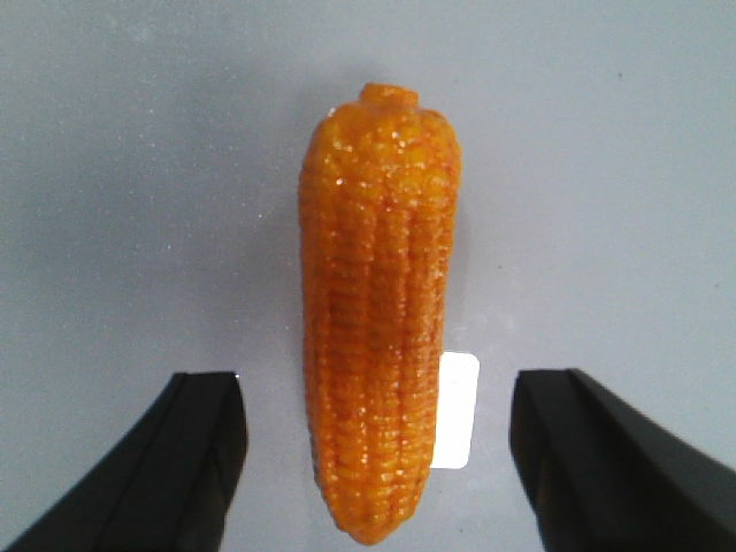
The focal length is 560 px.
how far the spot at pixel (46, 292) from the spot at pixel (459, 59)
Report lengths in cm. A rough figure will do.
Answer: 16 centimeters
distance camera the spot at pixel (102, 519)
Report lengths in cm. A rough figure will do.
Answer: 7 centimeters
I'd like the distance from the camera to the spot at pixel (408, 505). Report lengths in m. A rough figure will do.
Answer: 0.17 meters
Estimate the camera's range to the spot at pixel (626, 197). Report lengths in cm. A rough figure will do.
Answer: 20 centimeters
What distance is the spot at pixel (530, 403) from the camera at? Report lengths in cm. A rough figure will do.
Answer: 10 centimeters
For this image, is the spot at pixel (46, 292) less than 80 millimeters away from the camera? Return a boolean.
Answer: false
